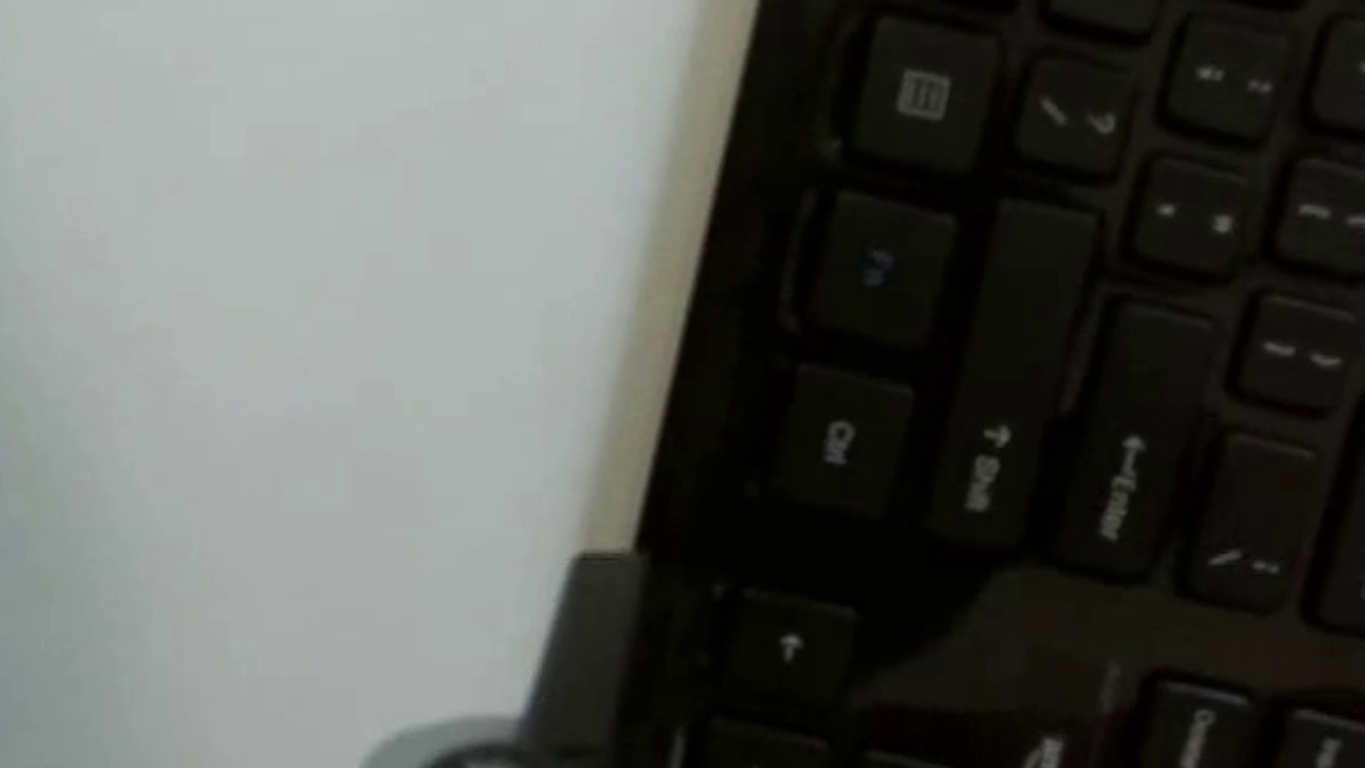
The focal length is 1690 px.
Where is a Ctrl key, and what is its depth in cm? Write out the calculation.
Pixel: (849, 409)
Edge pixels: (827, 507), (857, 375)
Apparent span = √((857 - 827)² + (507 - 375)²) = 135 px
Physical span ≈ 1.9 cm
Depth = focal length × physical span / apparent span = 1690 × 1.9 / 135 = 23.8 cm
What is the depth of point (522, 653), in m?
0.24
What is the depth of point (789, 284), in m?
0.23
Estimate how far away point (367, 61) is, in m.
0.23
